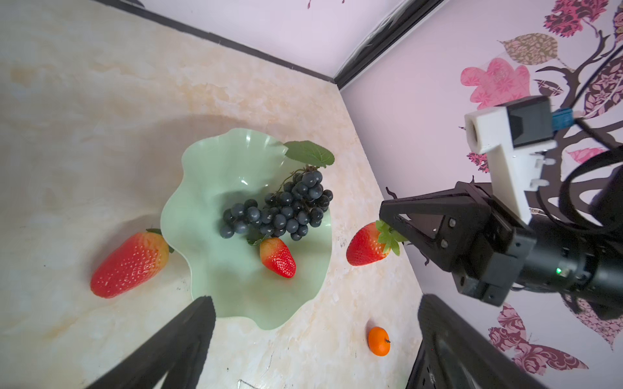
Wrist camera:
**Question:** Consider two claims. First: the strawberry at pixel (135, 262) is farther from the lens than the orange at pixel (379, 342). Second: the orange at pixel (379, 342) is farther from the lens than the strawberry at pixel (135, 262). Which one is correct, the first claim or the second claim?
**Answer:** The second claim.

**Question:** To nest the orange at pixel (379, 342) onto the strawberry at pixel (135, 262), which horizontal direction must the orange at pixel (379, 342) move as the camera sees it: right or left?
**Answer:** Left.

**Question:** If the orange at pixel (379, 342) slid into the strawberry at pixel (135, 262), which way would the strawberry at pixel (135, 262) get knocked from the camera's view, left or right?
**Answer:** Left.

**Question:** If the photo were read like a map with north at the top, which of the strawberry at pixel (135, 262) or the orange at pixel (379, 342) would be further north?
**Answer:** The strawberry.

